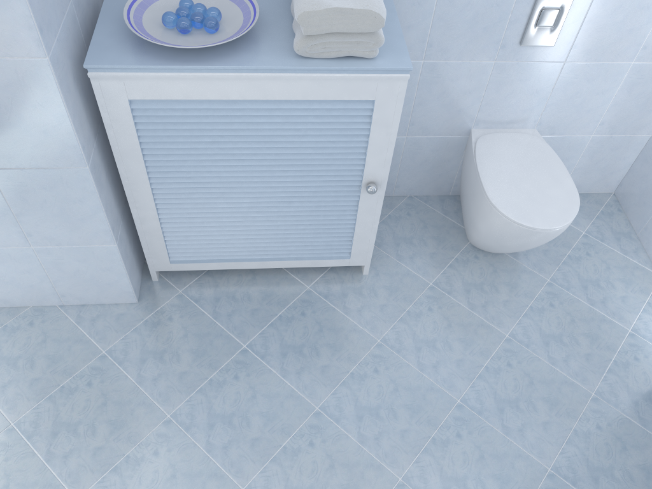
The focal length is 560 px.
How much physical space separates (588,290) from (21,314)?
2092 millimetres

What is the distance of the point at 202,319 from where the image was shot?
2.00m

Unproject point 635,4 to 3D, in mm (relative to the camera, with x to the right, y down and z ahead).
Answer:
(995, -773, 1817)

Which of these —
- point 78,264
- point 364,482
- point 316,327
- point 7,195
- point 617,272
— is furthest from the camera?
point 617,272

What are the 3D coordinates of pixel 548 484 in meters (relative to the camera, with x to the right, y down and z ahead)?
(0.68, 0.73, 1.72)

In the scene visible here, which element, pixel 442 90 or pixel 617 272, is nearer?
pixel 442 90

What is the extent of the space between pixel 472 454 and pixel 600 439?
0.43m

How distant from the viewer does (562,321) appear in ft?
6.87

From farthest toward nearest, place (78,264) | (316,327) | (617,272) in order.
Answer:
1. (617,272)
2. (316,327)
3. (78,264)

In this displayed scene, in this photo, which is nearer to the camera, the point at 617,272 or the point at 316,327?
the point at 316,327

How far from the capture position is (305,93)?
149 centimetres

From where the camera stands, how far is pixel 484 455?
176 cm

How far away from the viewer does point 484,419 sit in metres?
1.84

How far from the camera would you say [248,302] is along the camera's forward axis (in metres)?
2.06

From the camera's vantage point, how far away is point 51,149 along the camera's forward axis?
145 cm

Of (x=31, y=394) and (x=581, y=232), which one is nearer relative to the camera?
(x=31, y=394)

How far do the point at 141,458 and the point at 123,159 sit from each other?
0.89m

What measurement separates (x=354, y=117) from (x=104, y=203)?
767mm

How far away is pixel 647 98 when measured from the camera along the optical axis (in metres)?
2.13

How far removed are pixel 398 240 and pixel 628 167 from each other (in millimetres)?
1058

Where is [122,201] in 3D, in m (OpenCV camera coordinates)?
(-0.67, -0.14, 1.85)

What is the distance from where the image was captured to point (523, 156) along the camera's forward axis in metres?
2.08

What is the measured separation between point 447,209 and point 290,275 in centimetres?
75
